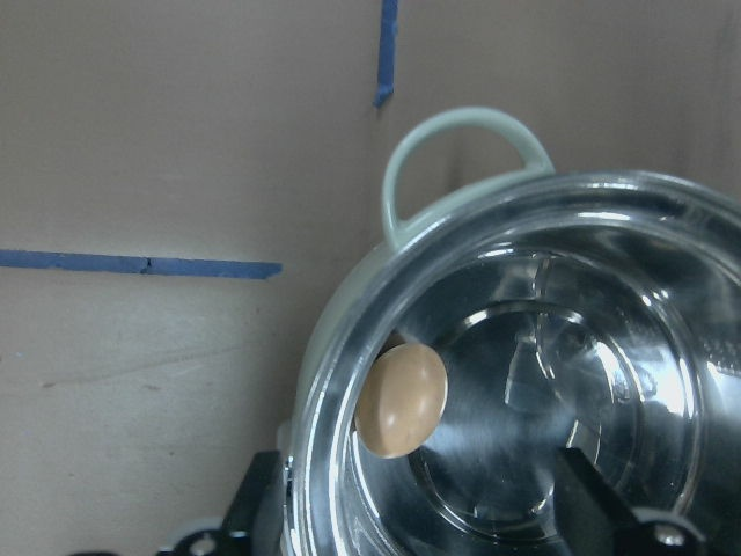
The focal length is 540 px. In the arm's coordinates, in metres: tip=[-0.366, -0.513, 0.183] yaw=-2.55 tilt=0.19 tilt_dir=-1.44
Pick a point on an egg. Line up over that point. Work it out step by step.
Egg: pixel (402, 399)
Spot straight below the gripper: (384, 412)
Offset right in the image ≈ 0.009 m
Offset up in the image ≈ 0.006 m
Image right, in the arm's axes = (cos(yaw), sin(yaw)) = (cos(-2.55), sin(-2.55)) = (-0.830, -0.558)
Image up, in the arm's axes = (-sin(yaw), cos(yaw)) = (0.558, -0.830)
Move = offset right · image right + offset up · image up = 0.009 · (-0.830, -0.558) + 0.006 · (0.558, -0.830) = (-0.004, -0.010) m
Goal = tip + move = (-0.366, -0.513) + (-0.004, -0.010) = (-0.370, -0.523) m
Length of the move = √((-0.004)² + (-0.010)²) = 0.011 m
Lined up before the move (within 0.02 m)? 0.011 < 0.02, so yes
